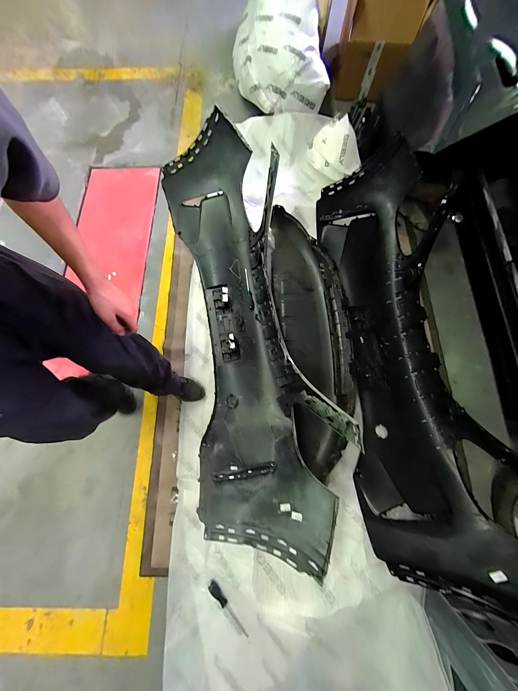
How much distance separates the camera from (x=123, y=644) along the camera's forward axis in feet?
3.067

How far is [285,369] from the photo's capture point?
3.473 ft

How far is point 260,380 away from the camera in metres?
1.175

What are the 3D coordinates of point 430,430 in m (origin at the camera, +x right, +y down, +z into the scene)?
(0.850, 0.420, 1.083)

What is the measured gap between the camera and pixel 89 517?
1079 millimetres

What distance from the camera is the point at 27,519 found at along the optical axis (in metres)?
1.115

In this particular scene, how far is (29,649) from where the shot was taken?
37.47 inches

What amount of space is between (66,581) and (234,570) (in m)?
0.835

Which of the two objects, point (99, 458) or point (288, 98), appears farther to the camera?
point (288, 98)

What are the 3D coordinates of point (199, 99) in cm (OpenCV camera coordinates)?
(-45.1, -186.6, 166.1)

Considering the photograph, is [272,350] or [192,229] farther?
[192,229]

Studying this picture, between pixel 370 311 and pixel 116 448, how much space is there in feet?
5.241

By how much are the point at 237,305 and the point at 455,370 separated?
1308 millimetres

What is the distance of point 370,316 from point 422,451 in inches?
28.96

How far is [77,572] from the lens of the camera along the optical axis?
3.476 ft

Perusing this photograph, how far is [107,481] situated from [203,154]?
1.813 m

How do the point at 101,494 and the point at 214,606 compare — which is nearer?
the point at 214,606

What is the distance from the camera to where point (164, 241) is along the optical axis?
58.39 inches

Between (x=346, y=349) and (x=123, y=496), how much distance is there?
4.372 ft

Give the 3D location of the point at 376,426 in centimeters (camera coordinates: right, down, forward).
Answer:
(59.4, 41.0, 111.0)

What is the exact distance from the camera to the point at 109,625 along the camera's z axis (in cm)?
96.2
